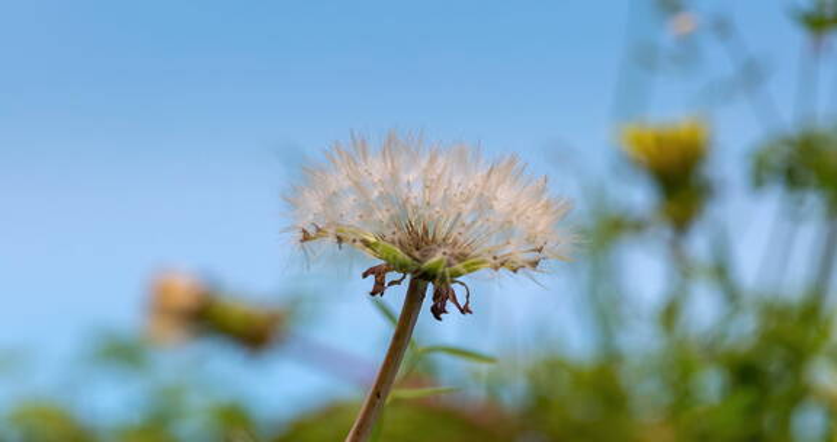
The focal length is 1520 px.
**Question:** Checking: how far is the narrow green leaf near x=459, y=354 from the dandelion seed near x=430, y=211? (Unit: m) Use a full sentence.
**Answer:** A string stretched from the narrow green leaf near x=459, y=354 to the dandelion seed near x=430, y=211 would measure 0.021 metres.

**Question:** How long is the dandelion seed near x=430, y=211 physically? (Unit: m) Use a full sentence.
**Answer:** The overall length of the dandelion seed near x=430, y=211 works out to 0.040 metres.

